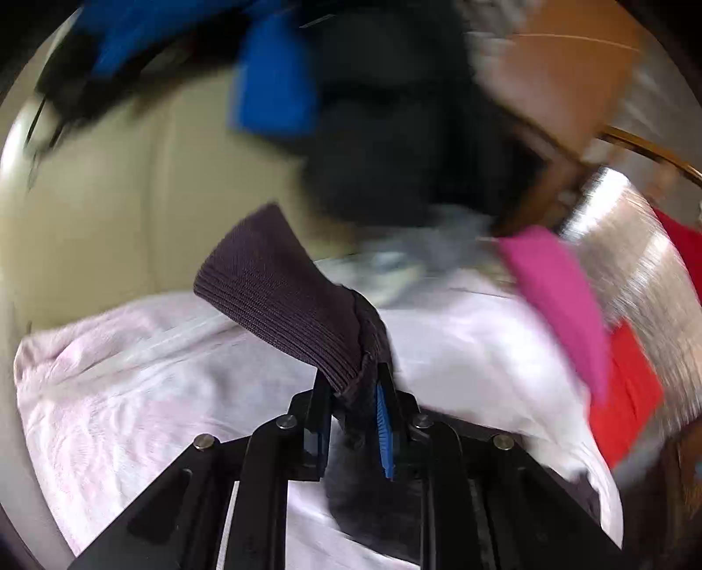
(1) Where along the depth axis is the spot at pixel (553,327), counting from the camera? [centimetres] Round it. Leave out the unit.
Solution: 38
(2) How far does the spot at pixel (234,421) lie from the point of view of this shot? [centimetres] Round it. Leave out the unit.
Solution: 18
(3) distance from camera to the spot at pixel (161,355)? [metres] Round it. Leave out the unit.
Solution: 0.18
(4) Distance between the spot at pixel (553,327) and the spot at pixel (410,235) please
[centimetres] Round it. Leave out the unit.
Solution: 32
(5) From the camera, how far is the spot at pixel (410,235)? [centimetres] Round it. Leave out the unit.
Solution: 31
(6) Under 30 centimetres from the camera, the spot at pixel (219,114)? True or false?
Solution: True
